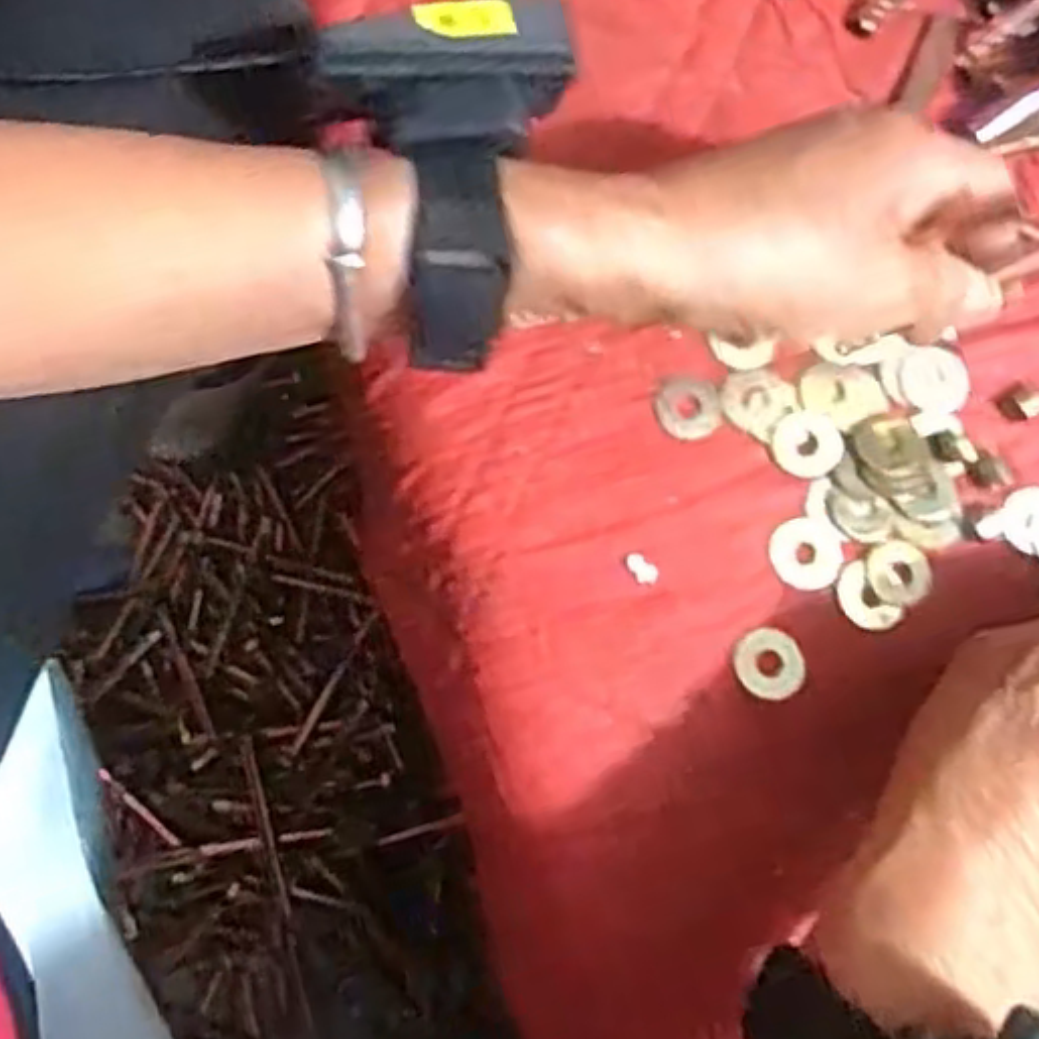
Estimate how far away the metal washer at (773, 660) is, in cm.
38.6
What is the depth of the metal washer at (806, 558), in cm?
39.5
